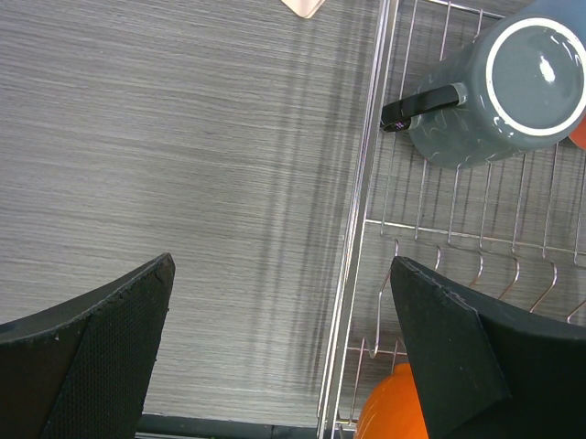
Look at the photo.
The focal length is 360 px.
[request] the grey mug less than 10 inches from the end effector fingertips
[reply] yes
[request] What is the separation between the fingertips and the rack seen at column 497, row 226 in inches?
[reply] 10.6 inches
